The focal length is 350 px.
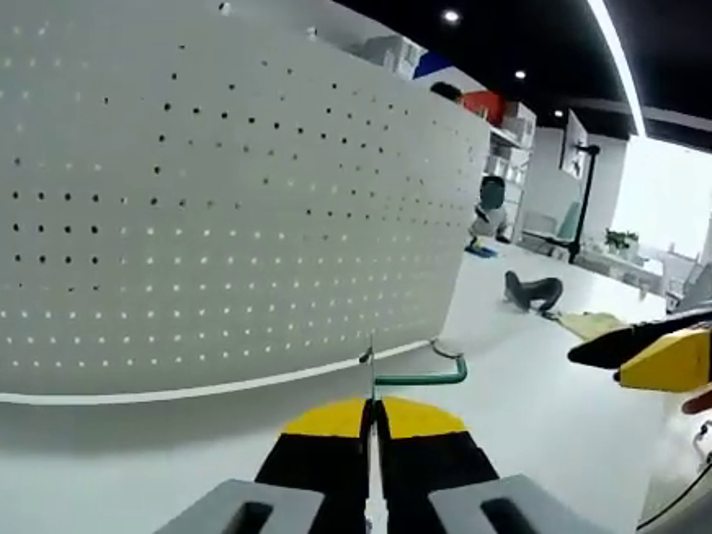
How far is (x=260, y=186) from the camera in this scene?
0.302 meters

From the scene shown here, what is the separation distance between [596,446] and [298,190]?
475 mm

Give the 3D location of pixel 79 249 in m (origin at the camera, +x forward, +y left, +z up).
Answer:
(0.217, 0.228, 0.009)

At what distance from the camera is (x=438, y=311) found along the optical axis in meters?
0.550

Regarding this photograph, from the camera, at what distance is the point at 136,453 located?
0.227 m

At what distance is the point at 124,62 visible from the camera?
187 mm

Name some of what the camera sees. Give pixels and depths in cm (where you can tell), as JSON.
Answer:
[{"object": "green metal hook", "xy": [423, 379]}, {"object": "white perforated mounting plate", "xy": [188, 196], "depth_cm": 26.5}]

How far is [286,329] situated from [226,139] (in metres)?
0.211

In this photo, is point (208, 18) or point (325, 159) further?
point (325, 159)

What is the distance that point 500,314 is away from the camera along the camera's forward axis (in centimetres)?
75.9

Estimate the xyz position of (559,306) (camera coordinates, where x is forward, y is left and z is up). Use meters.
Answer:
(0.887, -0.594, -0.127)

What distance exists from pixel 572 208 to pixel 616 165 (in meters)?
4.014

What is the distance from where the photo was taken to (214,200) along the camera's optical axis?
280mm

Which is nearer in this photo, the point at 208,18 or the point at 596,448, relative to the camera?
the point at 208,18

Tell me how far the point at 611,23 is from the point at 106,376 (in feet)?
10.197

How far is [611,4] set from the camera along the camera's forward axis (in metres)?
1.666

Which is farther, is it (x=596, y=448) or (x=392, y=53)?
(x=392, y=53)

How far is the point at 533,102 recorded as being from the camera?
4470 mm
